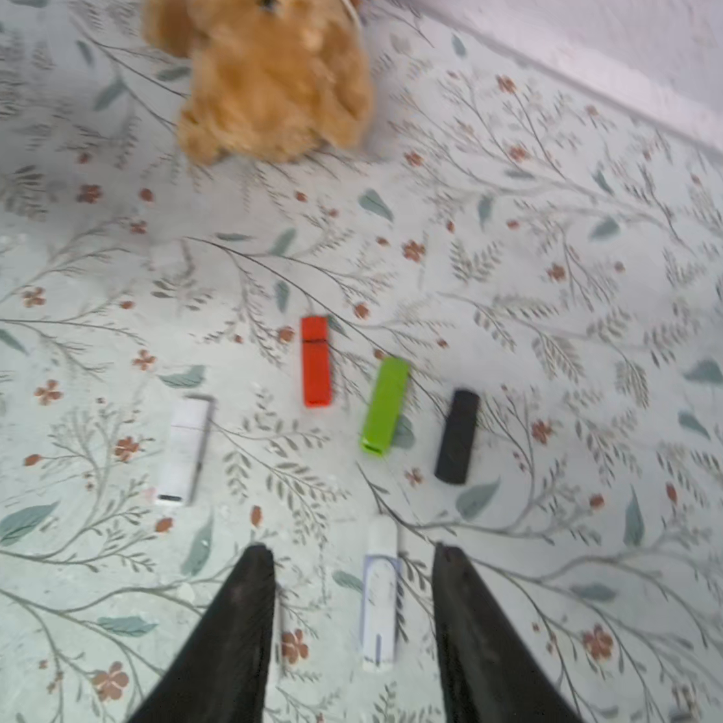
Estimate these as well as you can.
[INFO] wrist-cam vertical offset from the tool axis to the white-and-lilac drive: 134 mm down
[INFO] the white-and-lilac drive L/R of the fingertips: Right
[INFO] the white-and-lilac drive depth estimate: 227 mm
